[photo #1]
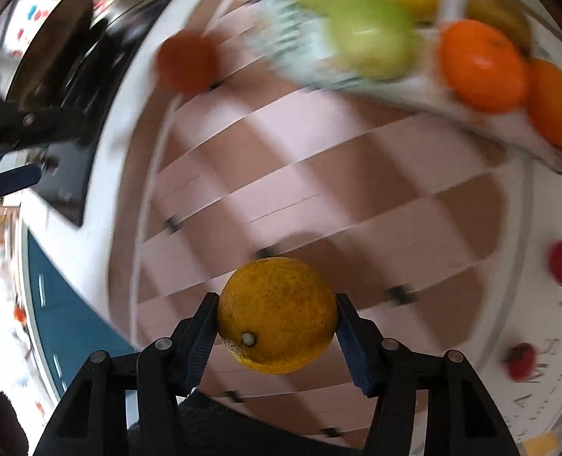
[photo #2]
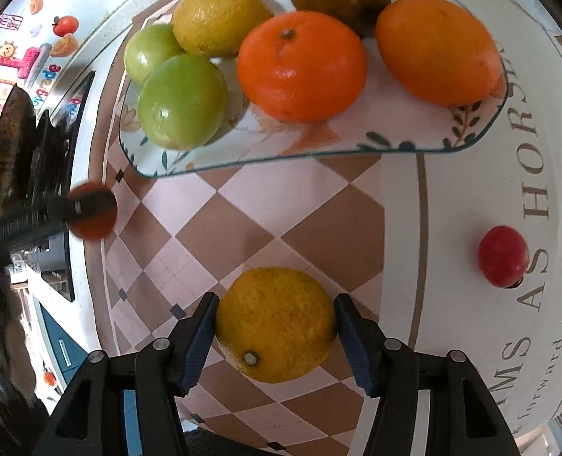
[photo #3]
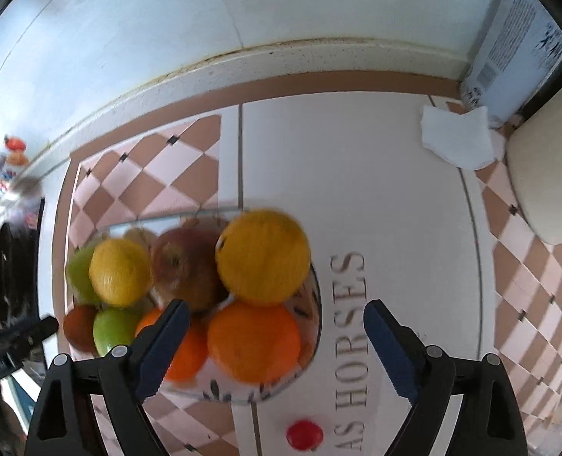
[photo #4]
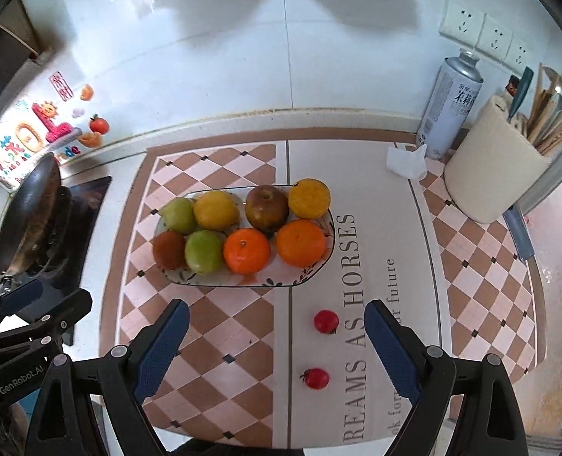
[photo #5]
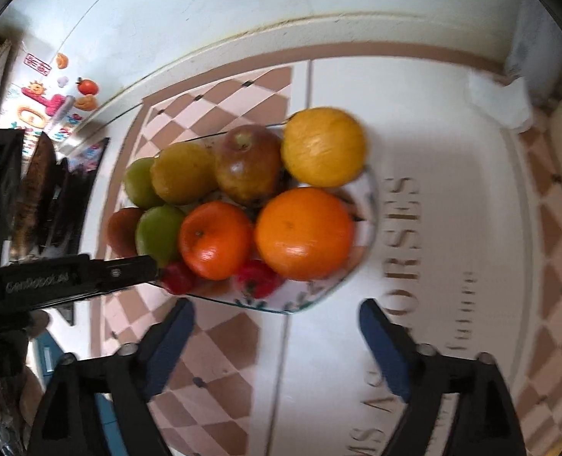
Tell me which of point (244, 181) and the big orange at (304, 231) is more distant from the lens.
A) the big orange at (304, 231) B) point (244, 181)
B)
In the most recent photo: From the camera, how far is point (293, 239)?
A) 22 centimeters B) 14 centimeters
B)
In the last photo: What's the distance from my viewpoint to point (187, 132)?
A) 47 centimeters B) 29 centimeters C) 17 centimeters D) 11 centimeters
B)
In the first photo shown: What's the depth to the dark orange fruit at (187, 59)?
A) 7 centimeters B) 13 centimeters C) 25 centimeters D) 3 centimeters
B)
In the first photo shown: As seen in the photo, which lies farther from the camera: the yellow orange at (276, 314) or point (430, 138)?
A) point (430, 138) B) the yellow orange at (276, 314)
A)
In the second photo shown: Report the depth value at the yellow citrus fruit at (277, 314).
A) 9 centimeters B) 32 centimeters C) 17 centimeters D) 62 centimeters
A)
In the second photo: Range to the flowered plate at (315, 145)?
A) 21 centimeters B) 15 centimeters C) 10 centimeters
C)
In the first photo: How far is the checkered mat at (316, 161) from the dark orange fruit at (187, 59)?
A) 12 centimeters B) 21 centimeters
A)
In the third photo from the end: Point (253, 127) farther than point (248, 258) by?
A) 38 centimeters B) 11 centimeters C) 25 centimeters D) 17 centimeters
B)
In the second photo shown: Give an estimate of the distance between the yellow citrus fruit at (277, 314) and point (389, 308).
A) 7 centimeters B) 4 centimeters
A)
